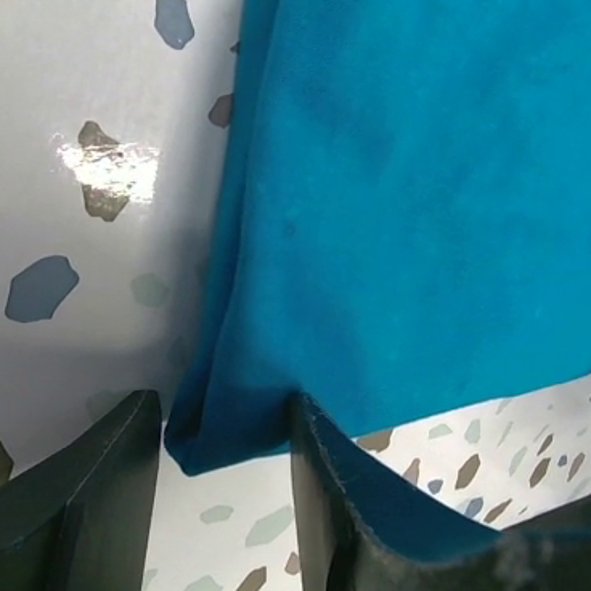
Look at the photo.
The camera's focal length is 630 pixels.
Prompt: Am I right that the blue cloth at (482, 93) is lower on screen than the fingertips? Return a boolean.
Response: False.

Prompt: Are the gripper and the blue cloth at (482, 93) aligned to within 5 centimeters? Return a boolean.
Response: false

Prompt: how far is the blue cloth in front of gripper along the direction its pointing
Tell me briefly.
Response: Roughly 5.5 centimeters.

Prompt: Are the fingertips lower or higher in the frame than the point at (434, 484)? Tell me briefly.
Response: In the frame, the fingertips appear higher than the point at (434, 484).

